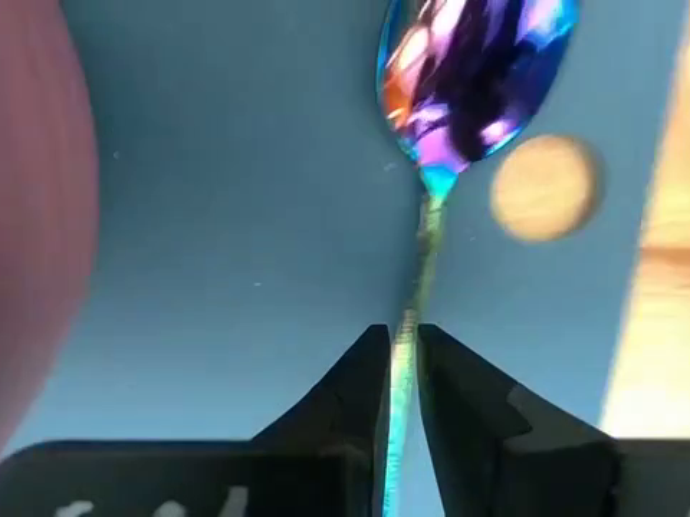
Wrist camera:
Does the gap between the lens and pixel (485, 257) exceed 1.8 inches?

Yes.

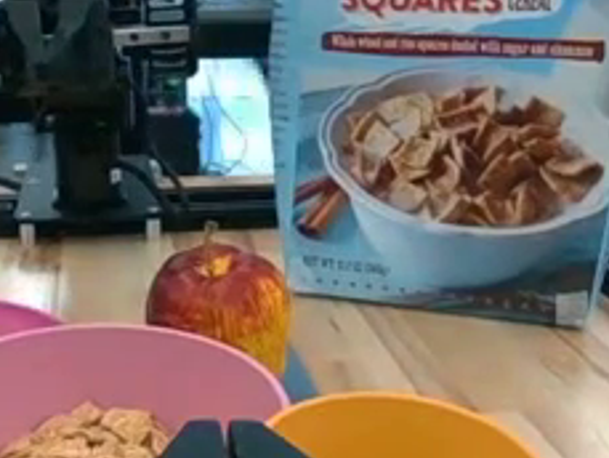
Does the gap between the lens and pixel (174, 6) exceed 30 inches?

No.

